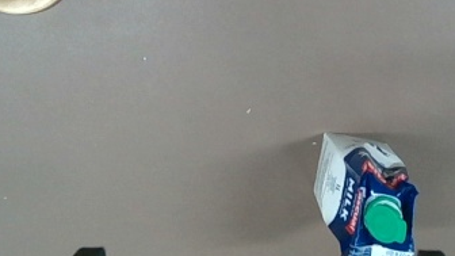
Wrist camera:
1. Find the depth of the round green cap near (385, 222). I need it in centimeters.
40.7
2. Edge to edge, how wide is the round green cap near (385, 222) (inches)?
1.1
